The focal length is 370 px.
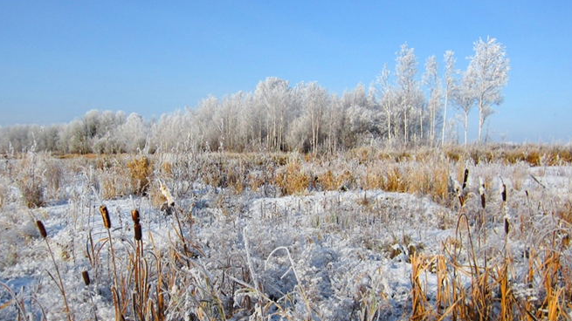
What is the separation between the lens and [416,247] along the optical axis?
3.71m

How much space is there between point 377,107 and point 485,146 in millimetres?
19773

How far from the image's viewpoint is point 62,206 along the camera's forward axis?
505 centimetres

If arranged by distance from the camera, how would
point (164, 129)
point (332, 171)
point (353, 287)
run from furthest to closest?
point (164, 129)
point (332, 171)
point (353, 287)

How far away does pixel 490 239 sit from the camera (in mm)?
3396

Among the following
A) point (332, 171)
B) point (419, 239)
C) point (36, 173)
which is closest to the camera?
point (419, 239)

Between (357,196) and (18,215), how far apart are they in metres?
4.30

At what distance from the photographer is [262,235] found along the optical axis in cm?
328

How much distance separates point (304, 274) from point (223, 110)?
2421cm

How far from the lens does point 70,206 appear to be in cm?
423

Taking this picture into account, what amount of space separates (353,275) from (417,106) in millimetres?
34900

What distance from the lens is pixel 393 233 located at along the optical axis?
3.97m

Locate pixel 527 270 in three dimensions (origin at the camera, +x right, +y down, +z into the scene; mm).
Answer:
(1596, 740, 2540)

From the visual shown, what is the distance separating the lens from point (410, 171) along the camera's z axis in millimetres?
6881

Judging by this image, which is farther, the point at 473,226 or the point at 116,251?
the point at 473,226

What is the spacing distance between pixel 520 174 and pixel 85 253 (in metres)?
7.28

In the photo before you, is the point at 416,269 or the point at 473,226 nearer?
the point at 416,269

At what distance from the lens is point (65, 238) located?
3.40 meters

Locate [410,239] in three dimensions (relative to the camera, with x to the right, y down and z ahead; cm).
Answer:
(127, 82, 386)

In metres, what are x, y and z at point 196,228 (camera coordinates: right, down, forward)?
(-0.91, 0.69, 3.68)

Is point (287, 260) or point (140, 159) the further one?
point (140, 159)

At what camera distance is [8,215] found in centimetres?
393

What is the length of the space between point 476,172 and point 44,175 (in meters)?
7.65
